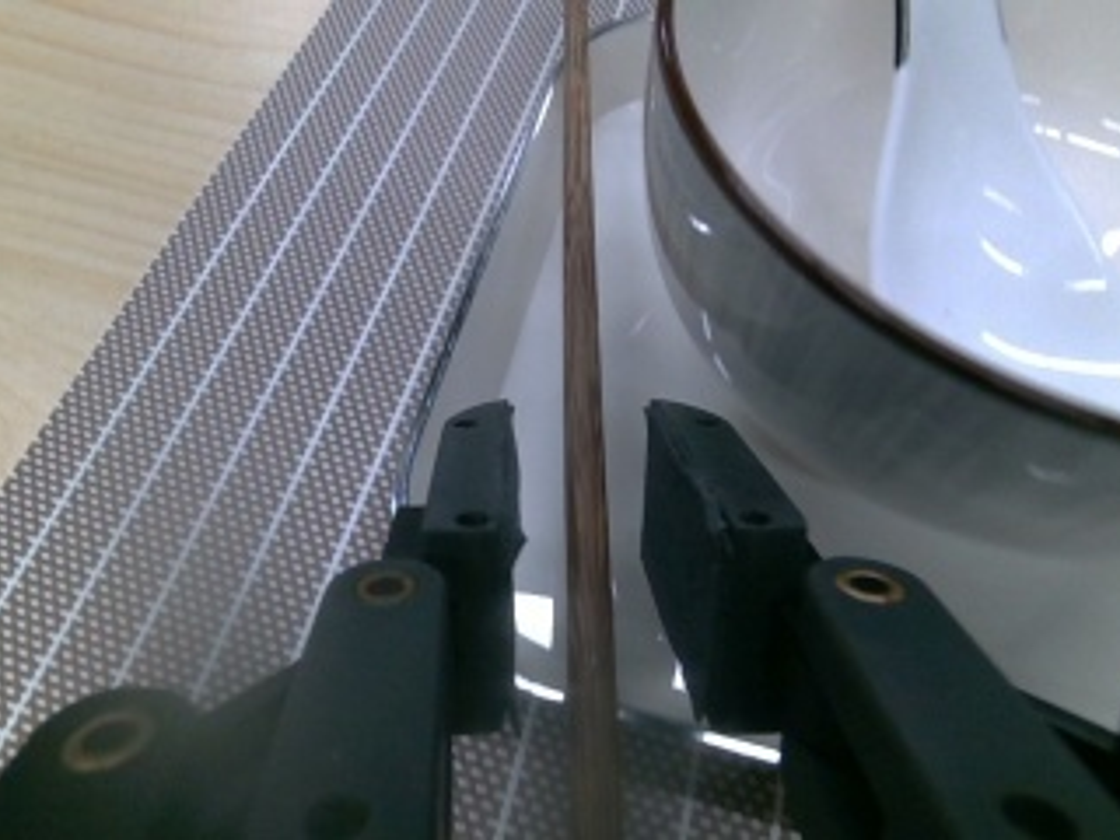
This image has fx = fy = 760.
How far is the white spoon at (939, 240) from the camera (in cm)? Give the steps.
Real span ≈ 3.4 cm
Edge pixels: (872, 269), (1062, 188)
Apparent span = √((1062 − 872)² + (269 − 188)²) = 207 px
Depth = focal length × real span / apparent span = 760 × 3.4 / 207 = 12.5 cm
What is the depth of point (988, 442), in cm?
7.2
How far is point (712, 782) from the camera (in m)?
0.11
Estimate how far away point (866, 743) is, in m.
0.06
